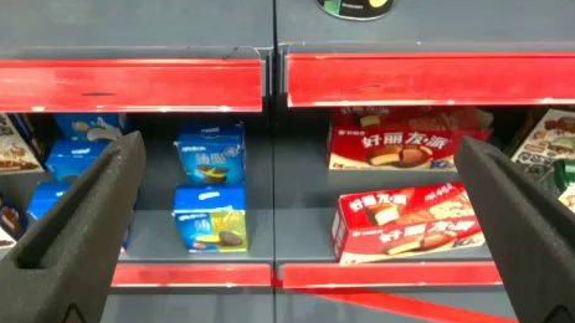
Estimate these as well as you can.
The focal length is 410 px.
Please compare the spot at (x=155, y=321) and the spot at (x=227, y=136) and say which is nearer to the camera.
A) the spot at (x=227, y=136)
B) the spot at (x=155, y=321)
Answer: A
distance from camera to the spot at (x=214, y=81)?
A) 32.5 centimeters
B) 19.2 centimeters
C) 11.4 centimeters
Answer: A
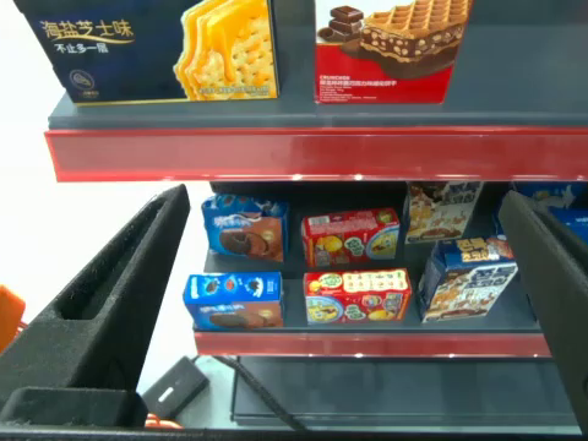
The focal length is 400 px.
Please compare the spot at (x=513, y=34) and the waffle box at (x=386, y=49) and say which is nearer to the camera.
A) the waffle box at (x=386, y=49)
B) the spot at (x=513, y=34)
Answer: A
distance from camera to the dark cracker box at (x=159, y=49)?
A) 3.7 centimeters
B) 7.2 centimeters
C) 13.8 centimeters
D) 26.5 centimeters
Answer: D
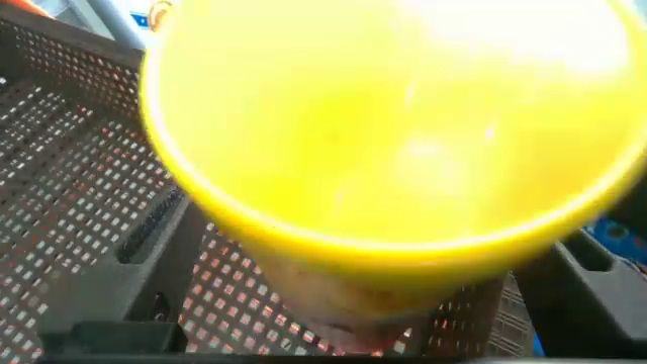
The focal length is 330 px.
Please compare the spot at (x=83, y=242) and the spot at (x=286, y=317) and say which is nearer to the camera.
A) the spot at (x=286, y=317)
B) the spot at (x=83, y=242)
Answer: A
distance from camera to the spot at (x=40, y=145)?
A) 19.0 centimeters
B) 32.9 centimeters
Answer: B
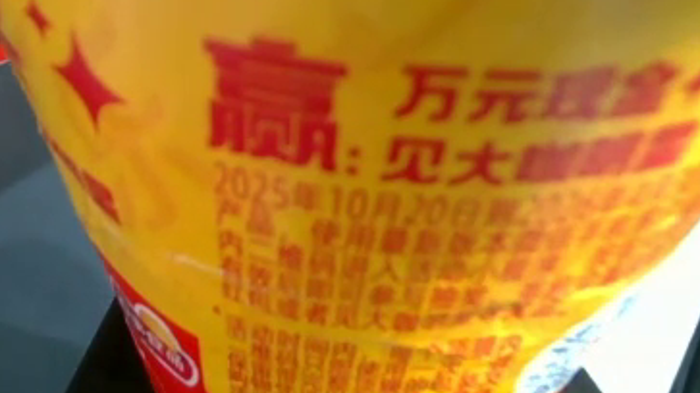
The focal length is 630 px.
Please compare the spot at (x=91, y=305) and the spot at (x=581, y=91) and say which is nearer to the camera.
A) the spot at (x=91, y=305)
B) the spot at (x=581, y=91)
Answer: B
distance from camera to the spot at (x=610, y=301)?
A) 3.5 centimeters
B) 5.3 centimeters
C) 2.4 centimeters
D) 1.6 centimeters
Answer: B
